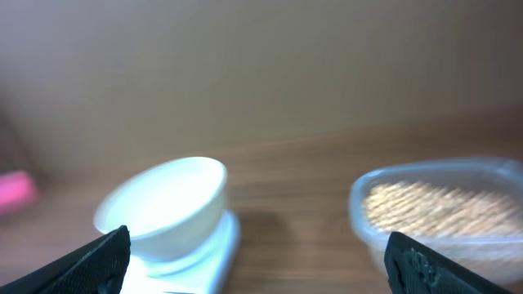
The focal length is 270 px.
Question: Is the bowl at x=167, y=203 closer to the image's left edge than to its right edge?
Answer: yes

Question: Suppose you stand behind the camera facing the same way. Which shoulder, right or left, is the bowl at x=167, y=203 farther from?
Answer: right

